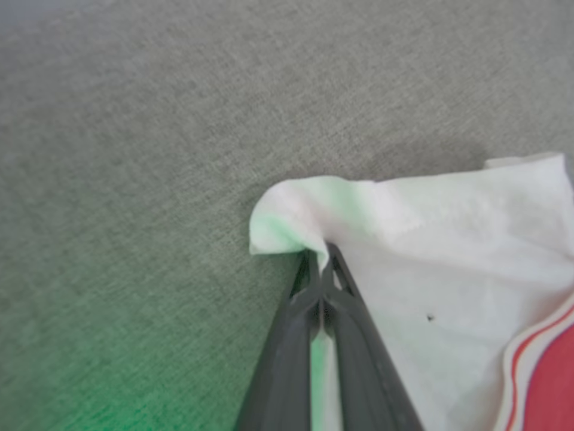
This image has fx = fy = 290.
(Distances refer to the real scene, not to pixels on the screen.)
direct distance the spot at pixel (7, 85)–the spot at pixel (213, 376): 109 mm
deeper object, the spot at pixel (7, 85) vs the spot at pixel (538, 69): the spot at pixel (538, 69)
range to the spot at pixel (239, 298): 105 mm
